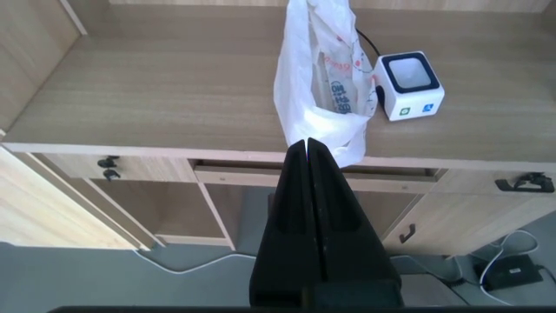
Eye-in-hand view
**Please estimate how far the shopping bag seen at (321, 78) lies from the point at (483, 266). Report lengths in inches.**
38.6 inches.

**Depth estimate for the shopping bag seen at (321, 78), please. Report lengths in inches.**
23.4 inches.

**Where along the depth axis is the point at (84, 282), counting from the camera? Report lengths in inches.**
41.8 inches.

